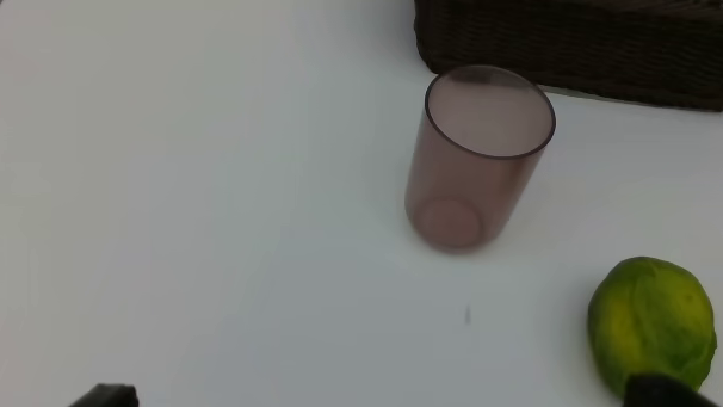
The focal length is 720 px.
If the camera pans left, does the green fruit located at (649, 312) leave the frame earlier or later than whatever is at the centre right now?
earlier

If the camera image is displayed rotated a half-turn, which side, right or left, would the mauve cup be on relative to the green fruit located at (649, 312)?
right

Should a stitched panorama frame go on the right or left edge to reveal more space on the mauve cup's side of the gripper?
right

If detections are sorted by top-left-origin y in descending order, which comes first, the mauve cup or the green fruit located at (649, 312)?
the green fruit

